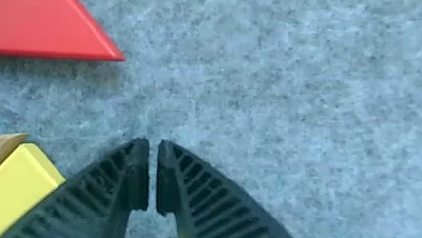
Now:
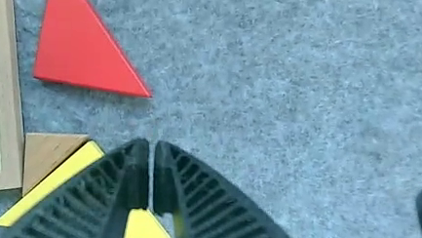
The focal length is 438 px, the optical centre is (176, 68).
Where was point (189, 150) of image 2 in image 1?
[195, 146]
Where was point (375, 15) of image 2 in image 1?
out of view
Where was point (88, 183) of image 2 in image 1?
on the gripper
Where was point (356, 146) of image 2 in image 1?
out of view
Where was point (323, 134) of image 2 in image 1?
out of view
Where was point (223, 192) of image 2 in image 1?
on the gripper
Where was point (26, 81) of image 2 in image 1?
out of view
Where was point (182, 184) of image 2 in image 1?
on the gripper
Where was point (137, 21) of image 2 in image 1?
out of view
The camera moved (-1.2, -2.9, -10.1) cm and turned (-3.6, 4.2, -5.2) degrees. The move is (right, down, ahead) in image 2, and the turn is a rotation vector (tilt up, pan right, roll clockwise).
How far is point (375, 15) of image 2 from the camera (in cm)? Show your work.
Same point in image 1: out of view, so can't triangulate
Depth by eye ~ 23.4 cm
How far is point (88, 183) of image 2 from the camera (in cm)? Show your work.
Same point in image 1: it moves with the camera, so can't triangulate
Depth by eye ~ 10.4 cm
